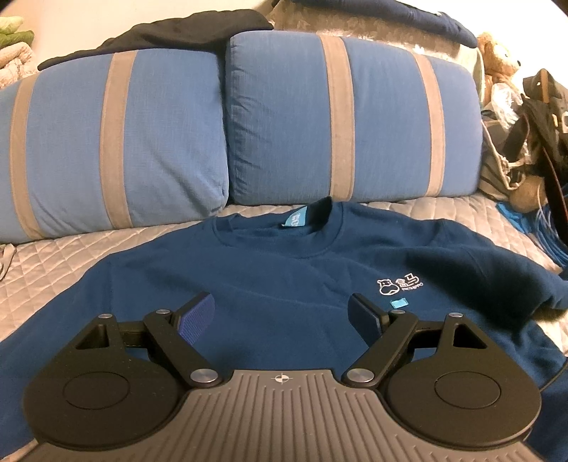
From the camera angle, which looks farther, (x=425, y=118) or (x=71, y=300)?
(x=425, y=118)

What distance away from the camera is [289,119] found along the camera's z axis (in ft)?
1.250

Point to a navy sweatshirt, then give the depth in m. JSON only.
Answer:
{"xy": [284, 269], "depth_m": 0.294}

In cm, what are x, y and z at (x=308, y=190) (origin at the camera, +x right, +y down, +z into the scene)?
(4.4, -7.6, 42.9)

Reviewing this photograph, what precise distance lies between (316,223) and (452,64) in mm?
509

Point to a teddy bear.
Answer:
(497,59)

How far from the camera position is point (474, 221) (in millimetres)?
400

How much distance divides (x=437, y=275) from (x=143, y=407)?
1.080 feet

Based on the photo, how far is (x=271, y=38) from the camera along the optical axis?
0.351m

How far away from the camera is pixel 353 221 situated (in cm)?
37.5

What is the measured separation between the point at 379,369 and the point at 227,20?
54.4 centimetres

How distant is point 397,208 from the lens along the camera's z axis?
43.9 centimetres

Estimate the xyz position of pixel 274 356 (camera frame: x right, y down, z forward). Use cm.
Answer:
(-0.6, 10.2, 20.8)

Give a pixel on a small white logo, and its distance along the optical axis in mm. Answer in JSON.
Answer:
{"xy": [399, 285], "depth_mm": 283}

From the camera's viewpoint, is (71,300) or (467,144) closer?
(71,300)

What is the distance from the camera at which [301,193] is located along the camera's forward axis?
42.9 centimetres

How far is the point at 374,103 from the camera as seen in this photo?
1.286 feet

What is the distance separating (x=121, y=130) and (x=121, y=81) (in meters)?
0.086

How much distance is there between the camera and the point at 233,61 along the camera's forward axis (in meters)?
0.353

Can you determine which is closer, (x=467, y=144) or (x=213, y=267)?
(x=213, y=267)
